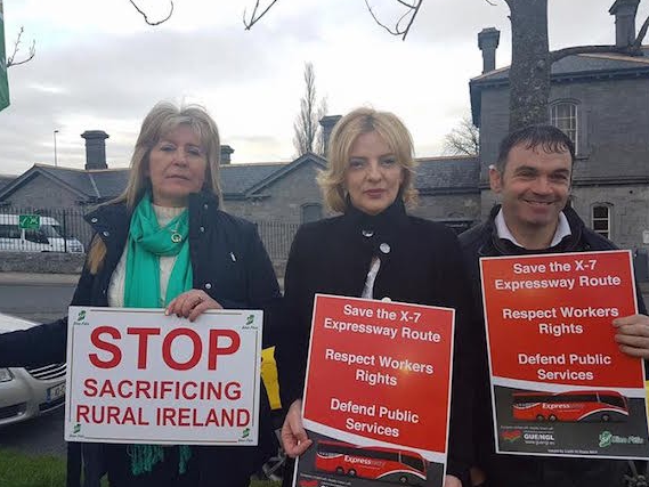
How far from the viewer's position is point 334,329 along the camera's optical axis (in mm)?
2006

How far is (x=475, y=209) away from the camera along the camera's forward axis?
26952mm

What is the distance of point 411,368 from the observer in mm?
1961

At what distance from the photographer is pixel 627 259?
79.8 inches

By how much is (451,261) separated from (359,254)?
1.16ft

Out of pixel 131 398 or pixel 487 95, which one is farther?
pixel 487 95

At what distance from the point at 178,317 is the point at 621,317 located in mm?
1728

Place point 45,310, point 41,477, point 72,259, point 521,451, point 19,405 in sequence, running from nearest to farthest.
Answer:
point 521,451 → point 41,477 → point 19,405 → point 45,310 → point 72,259

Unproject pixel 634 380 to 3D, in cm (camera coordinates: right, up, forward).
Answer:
(115, -51, 201)

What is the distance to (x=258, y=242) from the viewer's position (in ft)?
8.15

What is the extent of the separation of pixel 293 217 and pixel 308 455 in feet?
89.1

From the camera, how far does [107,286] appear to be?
2.33 metres

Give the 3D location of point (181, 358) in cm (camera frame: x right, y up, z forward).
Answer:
(-60, -48, 228)

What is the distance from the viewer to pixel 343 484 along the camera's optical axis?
191 cm

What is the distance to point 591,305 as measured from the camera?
6.73 feet

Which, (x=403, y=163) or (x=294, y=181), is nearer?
(x=403, y=163)

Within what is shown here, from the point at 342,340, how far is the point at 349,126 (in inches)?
33.4

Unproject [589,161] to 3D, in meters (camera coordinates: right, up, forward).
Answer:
(12.30, 3.82, 25.06)

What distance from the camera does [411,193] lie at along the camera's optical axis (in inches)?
88.7

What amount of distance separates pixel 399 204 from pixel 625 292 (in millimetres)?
905

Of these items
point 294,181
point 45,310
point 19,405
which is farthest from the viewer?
point 294,181

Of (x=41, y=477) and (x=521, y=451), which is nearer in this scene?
(x=521, y=451)

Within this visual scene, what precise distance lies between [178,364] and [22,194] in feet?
124
